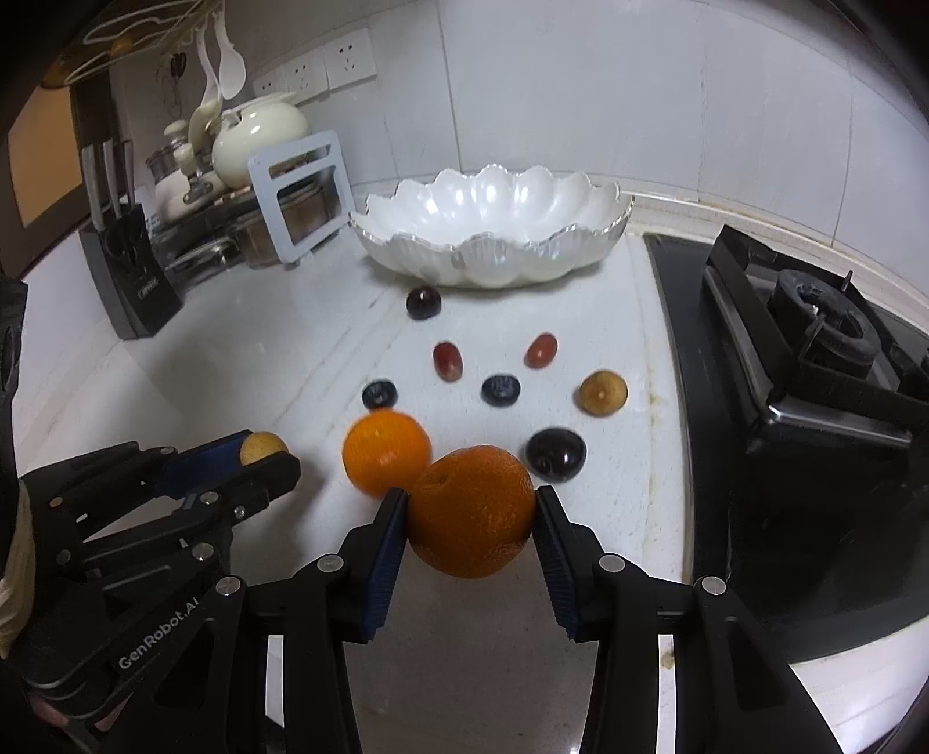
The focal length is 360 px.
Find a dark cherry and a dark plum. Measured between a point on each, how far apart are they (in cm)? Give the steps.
Dark cherry: at (422, 303), depth ≈ 27.4 cm
Dark plum: at (556, 454), depth ≈ 16.2 cm
Difference across the image ≈ 12.7 cm
Depth difference = 27.4 - 16.2 = 11.2 cm
Straight-line distance = √(difference across the image² + depth difference²) = √(12.7² + 11.2²) = 16.9 cm
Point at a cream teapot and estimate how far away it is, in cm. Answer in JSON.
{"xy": [259, 137], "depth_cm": 32.5}
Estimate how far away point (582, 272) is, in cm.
31.7
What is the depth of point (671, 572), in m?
0.131
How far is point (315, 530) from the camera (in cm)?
16.6
